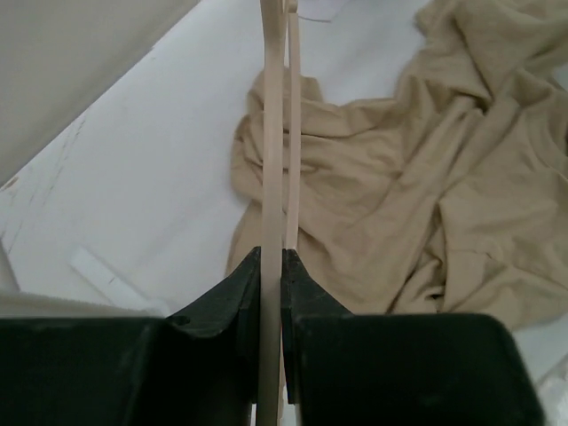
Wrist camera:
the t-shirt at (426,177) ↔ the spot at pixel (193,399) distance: 36 cm.
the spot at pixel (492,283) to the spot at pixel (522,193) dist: 11 cm.
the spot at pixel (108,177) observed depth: 53 cm.
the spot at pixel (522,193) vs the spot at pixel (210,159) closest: The spot at pixel (522,193).
